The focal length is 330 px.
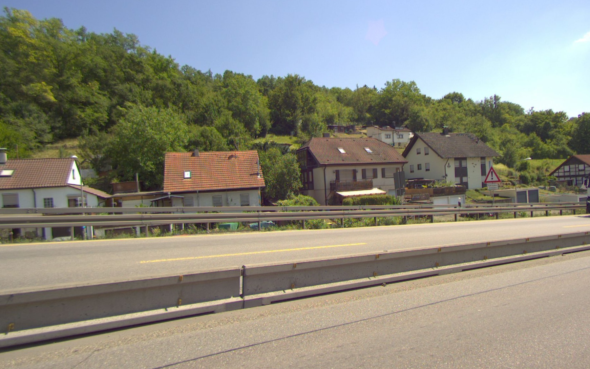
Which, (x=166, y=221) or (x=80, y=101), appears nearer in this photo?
(x=166, y=221)

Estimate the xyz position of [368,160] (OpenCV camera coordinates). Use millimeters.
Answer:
(9312, -2925, 41897)

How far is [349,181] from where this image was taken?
39.6m

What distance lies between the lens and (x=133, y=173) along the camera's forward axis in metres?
42.8

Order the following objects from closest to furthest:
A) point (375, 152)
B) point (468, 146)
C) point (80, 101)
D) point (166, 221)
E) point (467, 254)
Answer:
point (467, 254) → point (166, 221) → point (375, 152) → point (468, 146) → point (80, 101)

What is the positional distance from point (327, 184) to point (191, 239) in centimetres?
3134

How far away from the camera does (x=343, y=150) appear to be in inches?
1681

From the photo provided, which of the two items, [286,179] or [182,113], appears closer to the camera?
[286,179]

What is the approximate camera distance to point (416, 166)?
201 feet

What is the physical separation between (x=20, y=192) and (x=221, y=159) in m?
18.9

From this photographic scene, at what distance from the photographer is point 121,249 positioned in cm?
807

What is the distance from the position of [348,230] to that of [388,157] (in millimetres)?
33738

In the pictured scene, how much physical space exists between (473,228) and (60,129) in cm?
6677

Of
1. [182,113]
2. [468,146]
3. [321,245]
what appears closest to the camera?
[321,245]

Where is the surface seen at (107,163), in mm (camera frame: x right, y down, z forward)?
(-26866, -2850, 48779)

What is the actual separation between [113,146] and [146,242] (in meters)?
43.2

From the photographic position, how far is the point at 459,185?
46.7 metres

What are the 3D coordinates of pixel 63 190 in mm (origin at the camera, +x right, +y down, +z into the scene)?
(-22440, 572, 33170)

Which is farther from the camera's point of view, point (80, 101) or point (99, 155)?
point (80, 101)

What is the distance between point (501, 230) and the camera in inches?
492

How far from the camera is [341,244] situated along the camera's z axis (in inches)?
354

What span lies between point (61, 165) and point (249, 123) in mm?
43069

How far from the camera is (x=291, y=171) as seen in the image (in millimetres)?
39838
